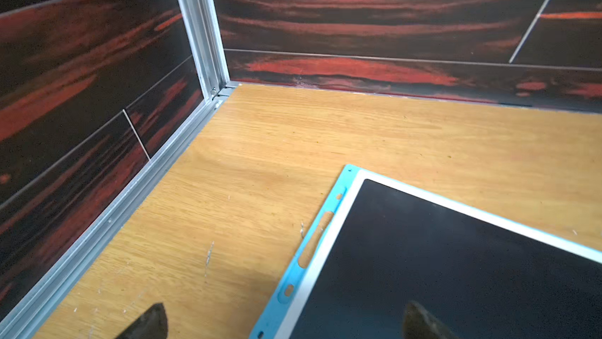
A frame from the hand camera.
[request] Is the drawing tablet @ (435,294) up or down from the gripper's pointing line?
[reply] Down
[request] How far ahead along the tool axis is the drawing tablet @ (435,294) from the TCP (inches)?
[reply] Approximately 2.3 inches
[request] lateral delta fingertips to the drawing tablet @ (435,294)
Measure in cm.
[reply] 11.7 centimetres to the right
